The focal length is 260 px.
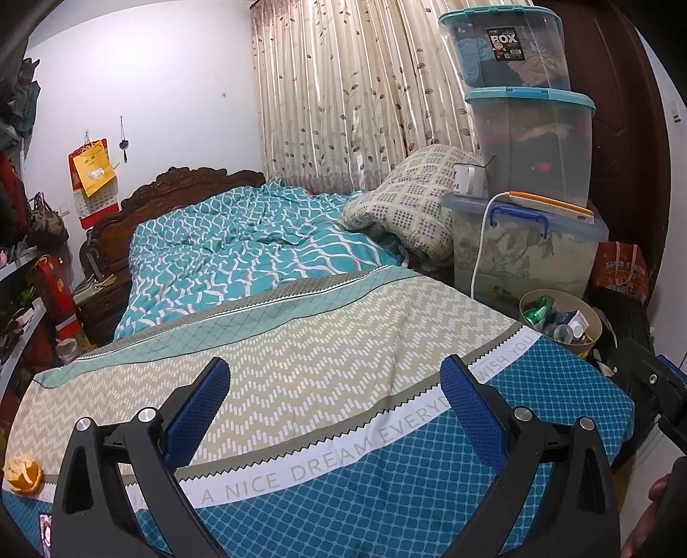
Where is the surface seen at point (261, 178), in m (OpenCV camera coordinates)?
(-0.712, -1.037, 2.255)

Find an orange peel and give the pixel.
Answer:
(24, 474)

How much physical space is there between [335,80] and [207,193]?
1352 mm

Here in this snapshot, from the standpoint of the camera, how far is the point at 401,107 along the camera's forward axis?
115.8cm

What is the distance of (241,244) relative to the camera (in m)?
1.135

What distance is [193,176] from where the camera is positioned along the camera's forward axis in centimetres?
182.2

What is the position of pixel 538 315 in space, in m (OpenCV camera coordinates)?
(0.410, 0.054, 0.421)

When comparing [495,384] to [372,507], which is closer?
[372,507]

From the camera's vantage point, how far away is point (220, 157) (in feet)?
6.454

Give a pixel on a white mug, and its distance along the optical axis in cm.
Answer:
(468, 180), 54.7 cm

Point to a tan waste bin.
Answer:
(595, 333)

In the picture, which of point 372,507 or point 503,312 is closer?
point 372,507

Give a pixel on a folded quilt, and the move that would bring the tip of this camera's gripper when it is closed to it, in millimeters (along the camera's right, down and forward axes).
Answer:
(412, 202), offset (228, -296, 614)

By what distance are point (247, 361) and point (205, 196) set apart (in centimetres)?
198.5

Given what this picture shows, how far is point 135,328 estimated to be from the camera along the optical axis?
0.540 meters

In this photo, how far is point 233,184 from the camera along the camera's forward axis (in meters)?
2.073

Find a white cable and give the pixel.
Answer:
(480,247)

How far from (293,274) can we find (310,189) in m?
1.472

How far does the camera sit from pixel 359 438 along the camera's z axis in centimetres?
26.6

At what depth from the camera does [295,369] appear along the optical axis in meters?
0.395

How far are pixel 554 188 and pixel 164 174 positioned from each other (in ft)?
7.787

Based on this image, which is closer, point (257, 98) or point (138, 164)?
point (138, 164)

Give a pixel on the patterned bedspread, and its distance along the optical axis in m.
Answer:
(301,356), 0.421 m
